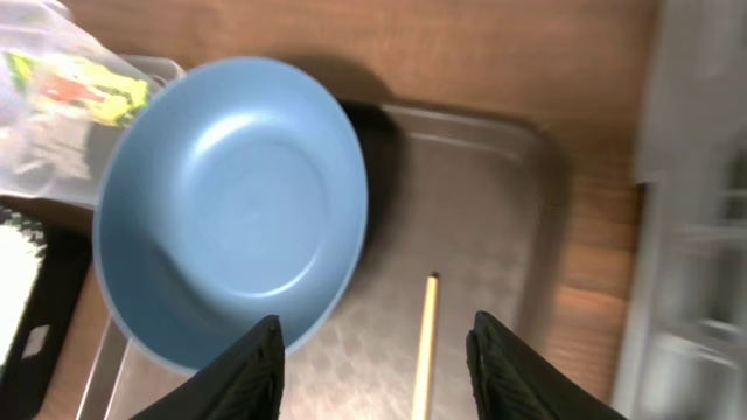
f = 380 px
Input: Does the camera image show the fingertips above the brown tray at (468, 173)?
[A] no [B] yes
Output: A
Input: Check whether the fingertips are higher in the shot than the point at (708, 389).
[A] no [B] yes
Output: B
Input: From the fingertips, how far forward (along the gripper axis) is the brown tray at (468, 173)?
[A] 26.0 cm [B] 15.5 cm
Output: B
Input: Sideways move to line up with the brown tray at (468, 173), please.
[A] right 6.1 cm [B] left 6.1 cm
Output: A
